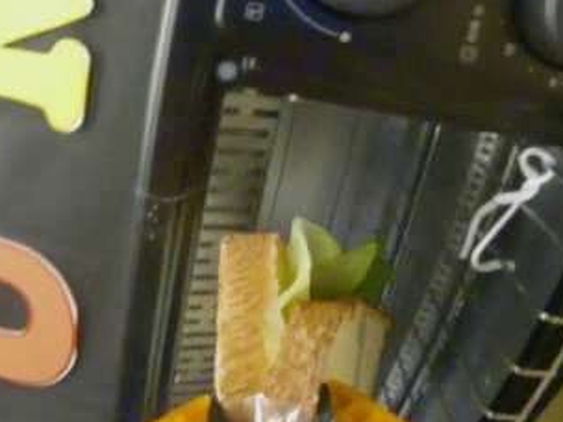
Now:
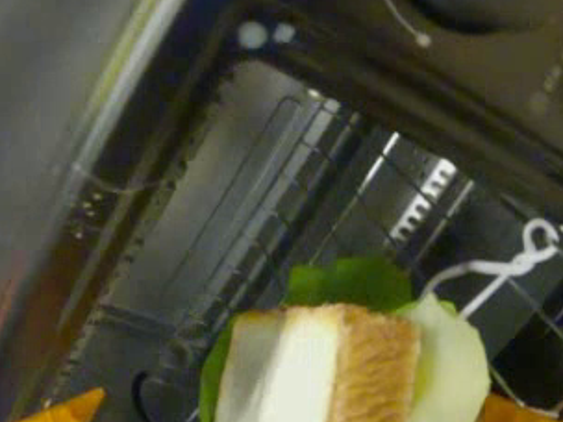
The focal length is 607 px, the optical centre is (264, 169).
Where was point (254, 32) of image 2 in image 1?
[227, 68]
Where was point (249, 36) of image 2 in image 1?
[225, 72]
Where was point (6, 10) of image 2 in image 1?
[119, 80]
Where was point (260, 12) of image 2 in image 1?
[224, 54]
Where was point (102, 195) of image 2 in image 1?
[167, 202]
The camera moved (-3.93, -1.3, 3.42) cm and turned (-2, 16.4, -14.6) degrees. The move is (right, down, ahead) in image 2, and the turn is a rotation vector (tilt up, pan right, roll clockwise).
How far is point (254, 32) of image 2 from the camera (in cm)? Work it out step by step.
Match in image 1: (227, 68)
Lens distortion: too large to triangulate
Estimated depth ≈ 10.2 cm
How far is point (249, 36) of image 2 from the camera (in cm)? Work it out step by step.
Match in image 1: (225, 72)
Lens distortion: too large to triangulate
Estimated depth ≈ 10.2 cm
